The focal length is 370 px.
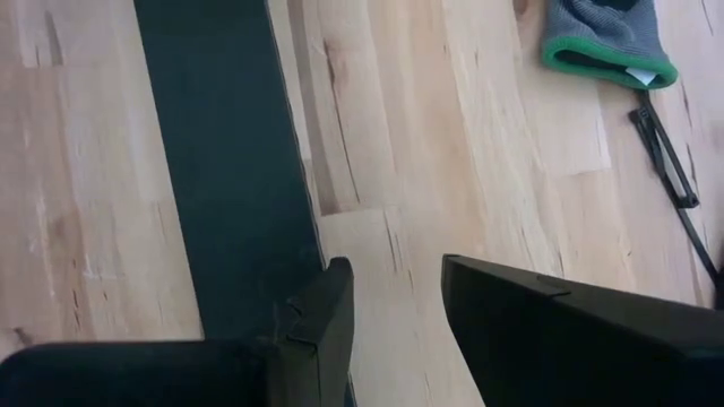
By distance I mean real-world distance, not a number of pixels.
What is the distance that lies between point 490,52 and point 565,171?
0.273 feet

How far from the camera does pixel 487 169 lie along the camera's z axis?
211mm

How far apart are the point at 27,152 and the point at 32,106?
0.91 inches

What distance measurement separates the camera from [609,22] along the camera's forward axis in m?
0.20

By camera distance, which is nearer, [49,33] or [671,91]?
[49,33]

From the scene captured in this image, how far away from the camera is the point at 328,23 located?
0.669 ft

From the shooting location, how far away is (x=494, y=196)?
0.692 feet

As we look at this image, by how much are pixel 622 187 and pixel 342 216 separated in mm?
172

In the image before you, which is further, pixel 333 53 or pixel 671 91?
pixel 671 91

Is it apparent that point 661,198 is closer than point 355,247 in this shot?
No

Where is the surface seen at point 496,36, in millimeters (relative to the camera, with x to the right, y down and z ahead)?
(78, -100, 216)

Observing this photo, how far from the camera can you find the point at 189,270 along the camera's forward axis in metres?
0.19

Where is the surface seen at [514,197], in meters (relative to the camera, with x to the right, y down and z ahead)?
(0.087, -0.005, 0.212)

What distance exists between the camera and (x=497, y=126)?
213 mm

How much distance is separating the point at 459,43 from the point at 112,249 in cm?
21.9

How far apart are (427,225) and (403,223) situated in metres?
0.01

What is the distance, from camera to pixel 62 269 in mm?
181

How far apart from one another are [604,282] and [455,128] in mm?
128

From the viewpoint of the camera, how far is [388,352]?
0.653 feet

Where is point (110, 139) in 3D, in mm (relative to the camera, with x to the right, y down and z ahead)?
(-130, -34, 187)

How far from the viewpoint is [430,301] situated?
0.20m
